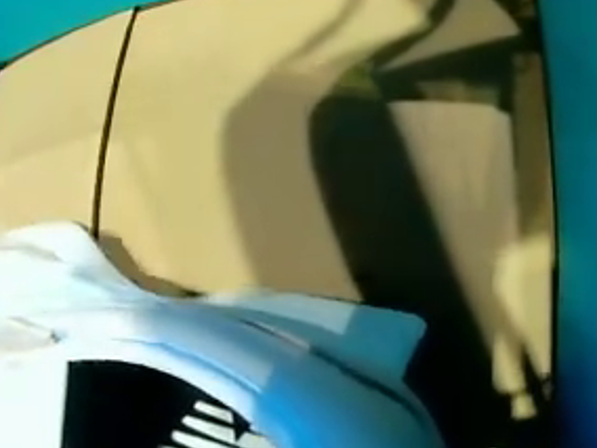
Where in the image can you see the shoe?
(87, 400)

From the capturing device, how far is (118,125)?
21.6 centimetres

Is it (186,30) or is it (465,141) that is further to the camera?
(186,30)

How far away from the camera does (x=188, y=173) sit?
19.8 centimetres

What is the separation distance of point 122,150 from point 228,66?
6.6 centimetres

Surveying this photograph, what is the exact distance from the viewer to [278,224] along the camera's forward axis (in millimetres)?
182

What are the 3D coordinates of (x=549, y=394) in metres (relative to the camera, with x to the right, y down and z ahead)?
(0.094, 0.066, 0.141)

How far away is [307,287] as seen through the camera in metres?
0.174

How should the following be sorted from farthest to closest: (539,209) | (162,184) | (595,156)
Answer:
(162,184) > (539,209) > (595,156)

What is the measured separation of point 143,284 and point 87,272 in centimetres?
2.9

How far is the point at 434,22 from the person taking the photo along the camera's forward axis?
0.178 metres

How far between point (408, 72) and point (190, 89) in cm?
10.3

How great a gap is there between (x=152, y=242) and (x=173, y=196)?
0.023 m

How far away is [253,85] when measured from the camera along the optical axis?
0.196 m

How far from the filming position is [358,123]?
0.179 metres

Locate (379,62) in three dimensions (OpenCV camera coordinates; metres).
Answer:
(0.031, -0.070, 0.182)

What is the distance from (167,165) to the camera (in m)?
0.202

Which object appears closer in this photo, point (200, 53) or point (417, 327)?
point (417, 327)
